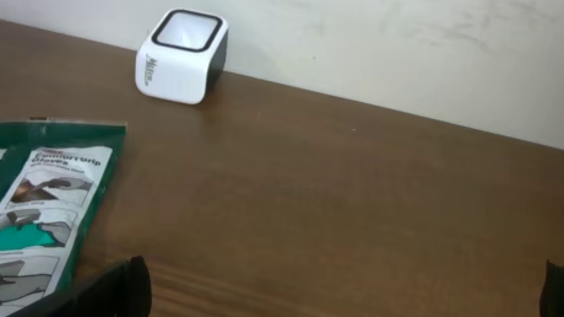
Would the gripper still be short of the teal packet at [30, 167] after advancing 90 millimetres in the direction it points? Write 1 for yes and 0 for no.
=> 1
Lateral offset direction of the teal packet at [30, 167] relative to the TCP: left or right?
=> Left
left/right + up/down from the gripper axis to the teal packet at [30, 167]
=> Left 261 millimetres, down 89 millimetres
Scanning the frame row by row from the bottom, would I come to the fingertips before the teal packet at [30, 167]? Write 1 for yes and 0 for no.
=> 1
